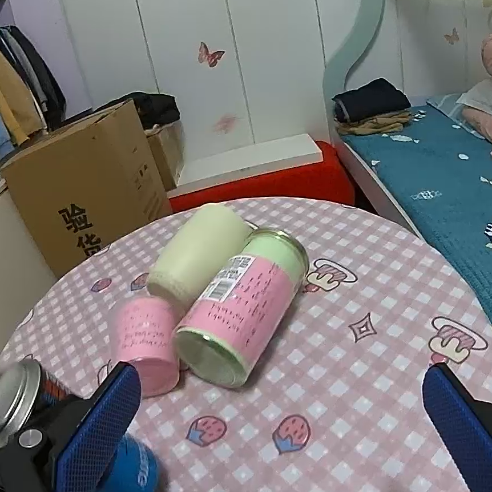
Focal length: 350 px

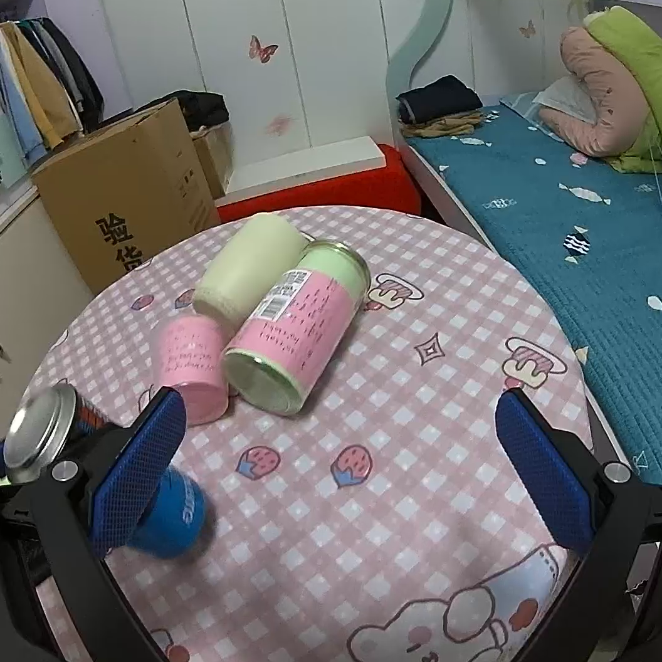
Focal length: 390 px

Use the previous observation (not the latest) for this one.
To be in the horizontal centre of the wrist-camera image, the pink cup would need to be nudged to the right.
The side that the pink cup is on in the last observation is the left.
